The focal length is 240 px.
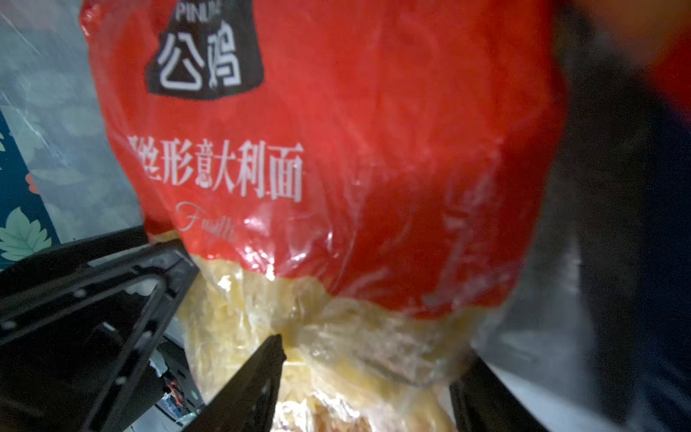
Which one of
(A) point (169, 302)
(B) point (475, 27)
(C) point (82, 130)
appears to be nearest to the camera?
(B) point (475, 27)

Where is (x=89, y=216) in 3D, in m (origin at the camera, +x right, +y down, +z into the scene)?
(-0.297, 0.008, 0.262)

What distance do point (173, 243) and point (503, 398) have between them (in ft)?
0.395

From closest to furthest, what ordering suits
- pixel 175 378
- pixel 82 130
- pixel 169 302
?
pixel 169 302 < pixel 82 130 < pixel 175 378

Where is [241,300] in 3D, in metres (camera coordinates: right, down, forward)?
(-0.044, 0.032, 0.089)

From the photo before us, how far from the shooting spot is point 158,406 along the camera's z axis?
0.248 m

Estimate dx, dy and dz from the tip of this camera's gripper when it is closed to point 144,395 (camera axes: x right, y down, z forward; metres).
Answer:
(-0.207, 0.116, 0.135)

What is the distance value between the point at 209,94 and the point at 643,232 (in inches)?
4.92

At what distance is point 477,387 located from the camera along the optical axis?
0.209 ft

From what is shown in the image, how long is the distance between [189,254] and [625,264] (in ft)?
0.477

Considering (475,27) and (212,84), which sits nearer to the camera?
(475,27)

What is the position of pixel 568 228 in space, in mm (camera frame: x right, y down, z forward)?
(61, 6, 71)

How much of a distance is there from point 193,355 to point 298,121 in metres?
0.122

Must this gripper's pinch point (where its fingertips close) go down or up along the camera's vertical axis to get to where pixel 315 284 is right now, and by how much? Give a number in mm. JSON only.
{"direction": "up", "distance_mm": 29}

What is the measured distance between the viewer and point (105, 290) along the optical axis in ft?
0.282

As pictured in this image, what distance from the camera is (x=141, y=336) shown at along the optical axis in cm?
9.4

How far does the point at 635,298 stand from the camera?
69mm

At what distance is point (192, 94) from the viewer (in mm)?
72

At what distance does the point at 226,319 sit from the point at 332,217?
73 millimetres

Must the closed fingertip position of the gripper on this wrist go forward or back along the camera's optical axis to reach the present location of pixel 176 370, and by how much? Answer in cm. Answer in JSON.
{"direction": "forward", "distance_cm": 13.8}

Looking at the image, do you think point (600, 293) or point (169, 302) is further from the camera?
point (169, 302)

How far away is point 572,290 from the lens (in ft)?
0.247

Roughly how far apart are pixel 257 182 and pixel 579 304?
0.104 meters

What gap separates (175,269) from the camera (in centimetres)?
9.7

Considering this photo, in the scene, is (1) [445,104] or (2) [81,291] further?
(2) [81,291]

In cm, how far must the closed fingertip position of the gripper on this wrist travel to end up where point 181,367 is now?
23.7

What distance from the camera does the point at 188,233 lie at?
85mm
